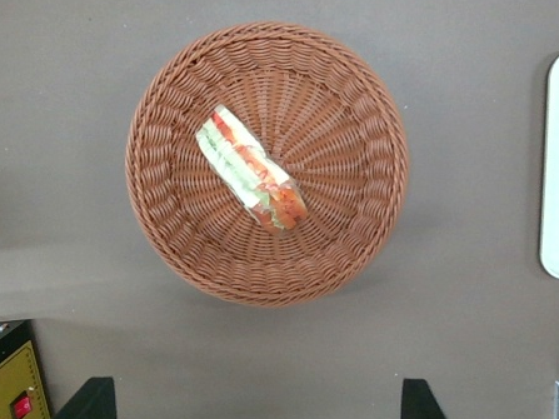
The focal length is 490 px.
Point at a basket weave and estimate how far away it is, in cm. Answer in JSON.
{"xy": [322, 114], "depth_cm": 53.7}
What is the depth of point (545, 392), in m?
0.617
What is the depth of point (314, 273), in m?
0.550
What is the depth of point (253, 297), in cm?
53.3
